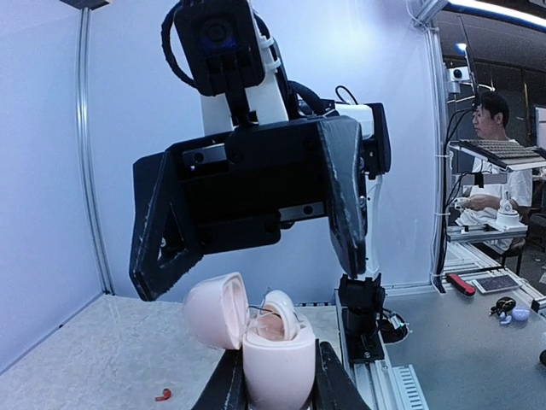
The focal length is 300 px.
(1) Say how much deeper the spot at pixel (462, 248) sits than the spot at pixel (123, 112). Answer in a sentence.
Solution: In this image, the spot at pixel (462, 248) is behind the spot at pixel (123, 112) by roughly 19.7cm.
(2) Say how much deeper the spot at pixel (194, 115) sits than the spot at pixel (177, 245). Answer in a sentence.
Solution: In this image, the spot at pixel (194, 115) is behind the spot at pixel (177, 245) by roughly 60.7cm.
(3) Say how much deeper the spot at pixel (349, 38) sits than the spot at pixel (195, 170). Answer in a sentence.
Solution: In this image, the spot at pixel (349, 38) is behind the spot at pixel (195, 170) by roughly 50.8cm.
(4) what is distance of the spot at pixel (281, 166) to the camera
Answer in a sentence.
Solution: The estimated depth of the spot at pixel (281, 166) from the camera is 15.5cm.
